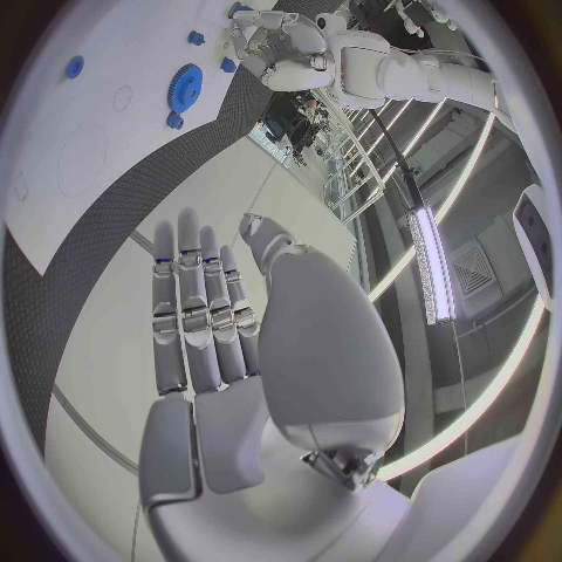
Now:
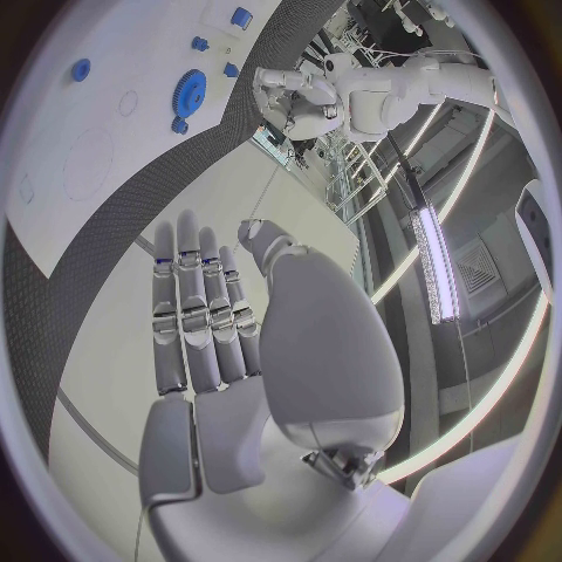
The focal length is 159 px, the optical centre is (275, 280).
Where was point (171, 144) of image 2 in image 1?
[166, 139]
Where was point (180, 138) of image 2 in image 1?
[176, 133]
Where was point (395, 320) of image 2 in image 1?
[390, 319]
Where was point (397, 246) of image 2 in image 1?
[394, 246]
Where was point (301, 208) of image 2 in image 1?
[298, 206]
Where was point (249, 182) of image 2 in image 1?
[247, 178]
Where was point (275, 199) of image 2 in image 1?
[272, 196]
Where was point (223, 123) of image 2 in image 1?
[219, 118]
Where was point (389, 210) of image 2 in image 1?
[386, 209]
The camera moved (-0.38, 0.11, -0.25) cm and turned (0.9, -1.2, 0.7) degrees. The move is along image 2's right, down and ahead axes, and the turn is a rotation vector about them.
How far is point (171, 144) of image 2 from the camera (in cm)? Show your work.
Same point in image 1: (166, 139)
Lens distortion: too large to triangulate
Estimated depth ~ 19.6 cm
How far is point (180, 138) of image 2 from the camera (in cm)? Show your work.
Same point in image 1: (176, 133)
Lens distortion: too large to triangulate
Estimated depth ~ 20.9 cm
